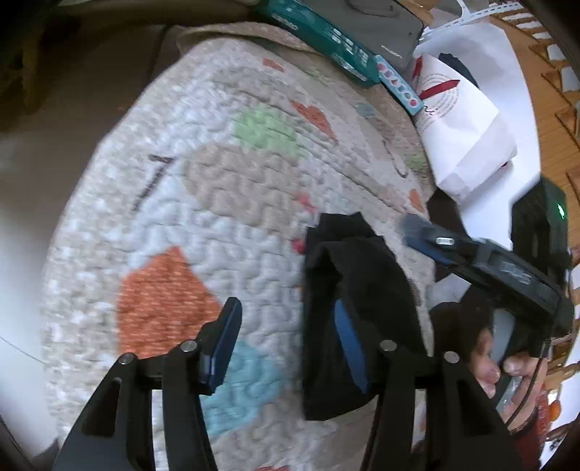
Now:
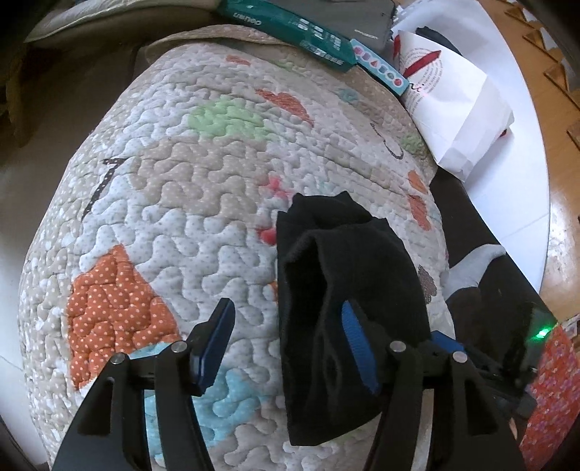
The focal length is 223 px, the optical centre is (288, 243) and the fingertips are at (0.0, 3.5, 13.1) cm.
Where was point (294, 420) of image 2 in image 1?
[307, 400]
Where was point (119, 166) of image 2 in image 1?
[169, 166]
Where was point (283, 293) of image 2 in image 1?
[306, 295]
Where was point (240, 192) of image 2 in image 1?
[279, 206]
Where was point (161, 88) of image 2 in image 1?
[204, 86]
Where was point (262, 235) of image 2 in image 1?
[295, 246]
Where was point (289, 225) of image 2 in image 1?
[315, 239]
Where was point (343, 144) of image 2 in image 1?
[360, 163]
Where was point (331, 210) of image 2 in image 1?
[347, 228]
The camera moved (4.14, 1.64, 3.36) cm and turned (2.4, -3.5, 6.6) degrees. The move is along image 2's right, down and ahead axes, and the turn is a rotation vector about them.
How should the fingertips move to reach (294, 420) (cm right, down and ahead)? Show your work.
In image 1: (307, 400)
Lens distortion: too large to triangulate
Estimated depth: about 12.1 cm
Right of the camera: about 0.5 cm
Down from the camera: about 12.5 cm
From the fingertips = (right, down, depth) - fingertips = (0.5, 12.5, 12.1) - (0.0, 3.5, 13.1) = (0.5, 9.0, -1.0) cm
Is that point where the fingertips would close? no
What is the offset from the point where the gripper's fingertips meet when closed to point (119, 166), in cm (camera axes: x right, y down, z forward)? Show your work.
In image 1: (169, 166)
Lens distortion: too large to triangulate
Estimated depth: about 13.6 cm
Right of the camera: about -13.9 cm
Down from the camera: about -6.4 cm
From the fingertips = (right, down, depth) - fingertips = (-13.9, -6.4, 13.6) - (0.0, 3.5, 13.1) = (-13.9, -9.9, 0.5) cm
Is that point where the fingertips would close? no
